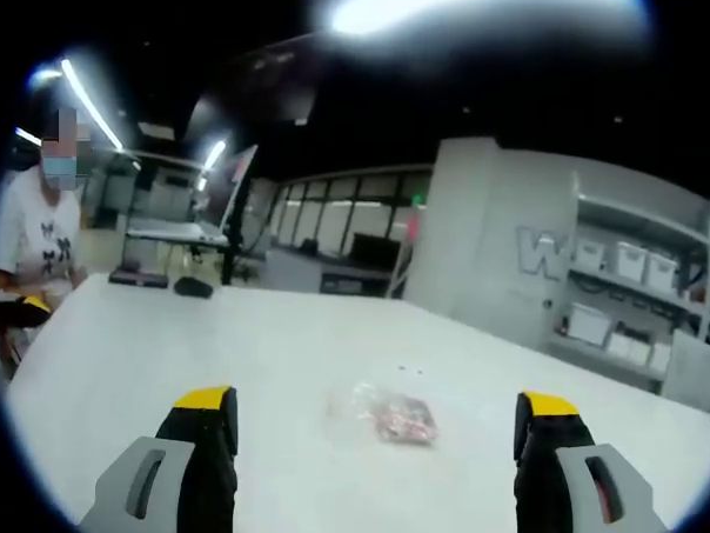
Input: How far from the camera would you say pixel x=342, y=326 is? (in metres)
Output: 0.57 m
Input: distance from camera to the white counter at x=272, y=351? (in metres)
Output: 0.35 m
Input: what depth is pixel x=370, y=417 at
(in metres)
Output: 0.25 m
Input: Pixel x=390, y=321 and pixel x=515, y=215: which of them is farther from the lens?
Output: pixel x=515, y=215
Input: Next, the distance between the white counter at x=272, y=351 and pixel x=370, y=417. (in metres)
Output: 0.19 m
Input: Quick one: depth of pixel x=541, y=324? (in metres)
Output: 2.00 m
